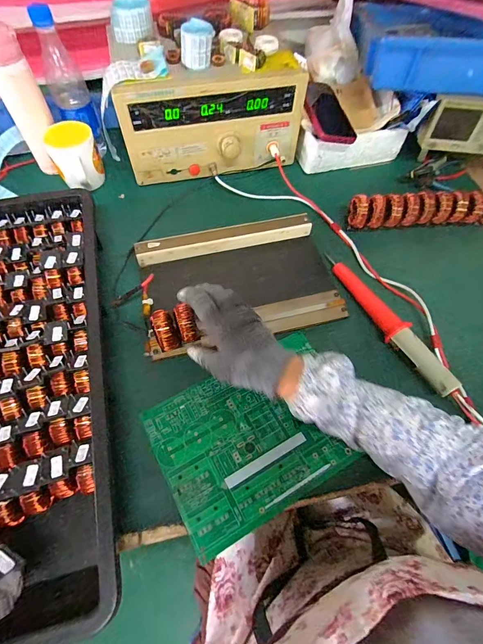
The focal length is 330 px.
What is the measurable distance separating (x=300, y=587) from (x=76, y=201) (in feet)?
2.068

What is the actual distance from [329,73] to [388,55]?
16.1cm

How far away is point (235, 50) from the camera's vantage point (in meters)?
0.540

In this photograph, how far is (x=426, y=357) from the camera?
1.455 ft

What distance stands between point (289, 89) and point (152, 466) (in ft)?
2.046

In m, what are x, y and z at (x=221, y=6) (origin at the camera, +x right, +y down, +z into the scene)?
(-0.037, -0.573, 0.596)

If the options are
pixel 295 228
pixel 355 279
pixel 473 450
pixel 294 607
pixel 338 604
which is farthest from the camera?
pixel 295 228

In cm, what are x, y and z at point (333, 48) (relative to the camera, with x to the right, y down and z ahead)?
(18.9, -56.0, 67.5)

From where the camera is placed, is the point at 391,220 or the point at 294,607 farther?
the point at 391,220

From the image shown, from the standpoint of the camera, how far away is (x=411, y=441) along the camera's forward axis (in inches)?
12.83

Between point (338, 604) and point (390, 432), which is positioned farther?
point (390, 432)

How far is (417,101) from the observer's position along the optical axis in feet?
2.029

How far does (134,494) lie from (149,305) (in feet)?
0.829

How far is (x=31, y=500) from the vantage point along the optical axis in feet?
1.097

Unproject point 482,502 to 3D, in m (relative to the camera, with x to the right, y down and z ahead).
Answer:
(0.200, 0.150, 0.273)

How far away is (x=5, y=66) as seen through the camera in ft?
1.649

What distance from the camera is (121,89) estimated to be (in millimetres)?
499

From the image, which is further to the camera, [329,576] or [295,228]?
[295,228]

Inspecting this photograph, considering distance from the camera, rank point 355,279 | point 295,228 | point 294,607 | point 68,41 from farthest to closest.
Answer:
point 68,41
point 295,228
point 355,279
point 294,607

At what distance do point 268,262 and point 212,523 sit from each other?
384mm

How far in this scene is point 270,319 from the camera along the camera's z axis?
48.0 centimetres

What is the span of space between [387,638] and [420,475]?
0.161m

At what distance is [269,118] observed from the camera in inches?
23.34
